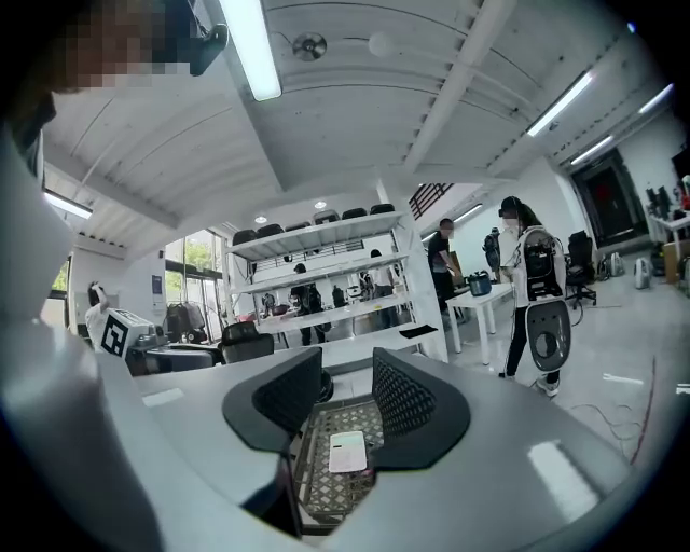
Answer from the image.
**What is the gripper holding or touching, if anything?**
Nothing clearly; its jaws are open

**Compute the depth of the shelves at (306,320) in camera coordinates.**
roughly 4.6 ft

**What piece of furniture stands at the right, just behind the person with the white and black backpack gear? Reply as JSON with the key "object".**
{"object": "office chair"}

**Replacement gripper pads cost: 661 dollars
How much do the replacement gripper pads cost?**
The replacement gripper pads cost 661 dollars.

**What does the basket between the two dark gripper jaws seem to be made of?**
Plastic

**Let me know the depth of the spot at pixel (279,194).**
roughly 6.7 ft

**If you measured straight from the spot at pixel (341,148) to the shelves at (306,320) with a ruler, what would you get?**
roughly 6.7 ft

